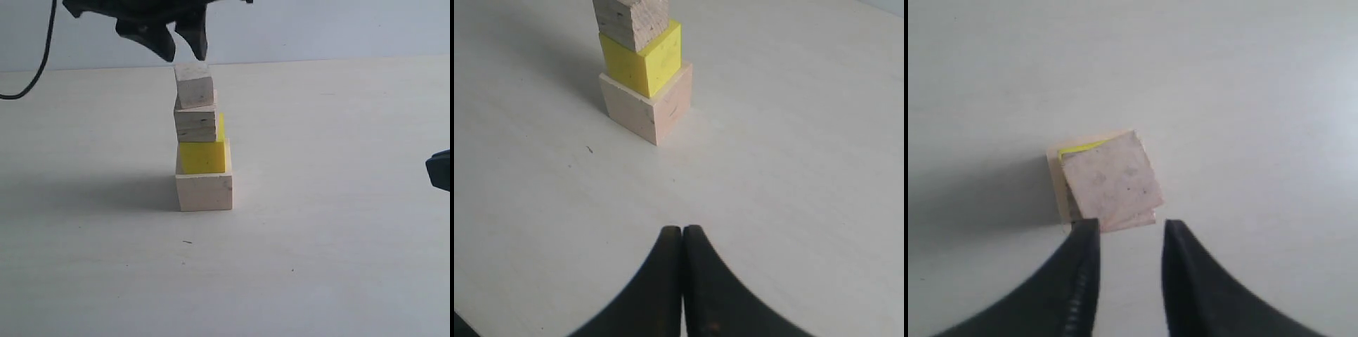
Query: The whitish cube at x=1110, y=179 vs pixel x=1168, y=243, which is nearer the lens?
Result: pixel x=1168, y=243
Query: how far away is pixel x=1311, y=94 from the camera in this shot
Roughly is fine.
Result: 44 centimeters
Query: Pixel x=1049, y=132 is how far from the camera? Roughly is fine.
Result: 38 centimeters
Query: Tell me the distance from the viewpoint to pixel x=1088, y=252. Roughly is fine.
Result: 9 centimeters
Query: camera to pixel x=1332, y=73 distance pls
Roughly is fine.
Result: 44 centimeters
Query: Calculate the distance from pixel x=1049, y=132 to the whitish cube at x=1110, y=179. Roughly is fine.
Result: 24 centimeters
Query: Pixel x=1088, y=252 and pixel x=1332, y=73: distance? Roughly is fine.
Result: 46 centimeters
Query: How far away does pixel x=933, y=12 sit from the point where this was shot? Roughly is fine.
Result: 37 centimeters
